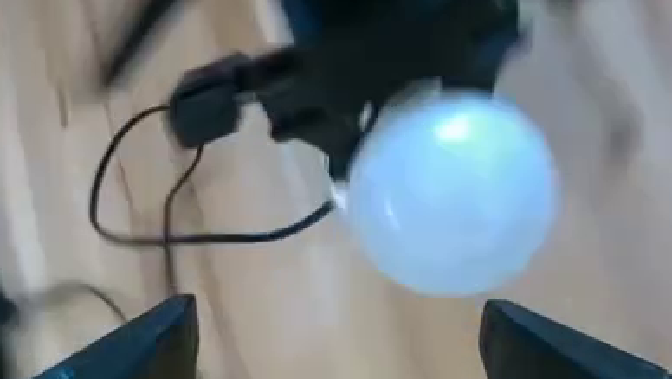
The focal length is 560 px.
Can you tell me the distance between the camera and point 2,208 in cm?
41.3

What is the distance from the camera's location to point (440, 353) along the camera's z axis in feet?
1.01

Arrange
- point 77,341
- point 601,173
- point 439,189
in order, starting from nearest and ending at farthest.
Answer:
point 439,189
point 601,173
point 77,341

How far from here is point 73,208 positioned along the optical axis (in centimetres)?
39.3

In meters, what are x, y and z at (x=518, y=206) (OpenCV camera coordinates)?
(0.049, 0.005, 0.159)

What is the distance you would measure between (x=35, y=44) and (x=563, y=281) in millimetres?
405

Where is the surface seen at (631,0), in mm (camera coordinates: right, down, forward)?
(146, -94, 304)

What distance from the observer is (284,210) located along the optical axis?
345 millimetres

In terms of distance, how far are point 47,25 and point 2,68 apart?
0.177 ft

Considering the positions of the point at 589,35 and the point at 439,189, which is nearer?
the point at 439,189

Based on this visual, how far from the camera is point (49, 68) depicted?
1.360ft

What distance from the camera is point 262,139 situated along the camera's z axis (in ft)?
1.17

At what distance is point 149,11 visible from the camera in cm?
39.2

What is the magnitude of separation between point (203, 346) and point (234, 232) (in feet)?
0.25

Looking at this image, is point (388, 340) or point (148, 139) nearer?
point (388, 340)

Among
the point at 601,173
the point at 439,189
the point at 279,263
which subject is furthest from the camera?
the point at 279,263

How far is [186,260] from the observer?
36.1 centimetres

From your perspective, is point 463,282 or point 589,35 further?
point 589,35

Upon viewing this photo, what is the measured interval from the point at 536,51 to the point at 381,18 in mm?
184

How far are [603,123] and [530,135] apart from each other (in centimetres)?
16.0

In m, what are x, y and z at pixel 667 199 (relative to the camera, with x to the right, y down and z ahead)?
(0.158, 0.006, 0.288)

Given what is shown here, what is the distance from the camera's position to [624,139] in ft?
0.97

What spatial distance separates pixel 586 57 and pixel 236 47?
203 millimetres
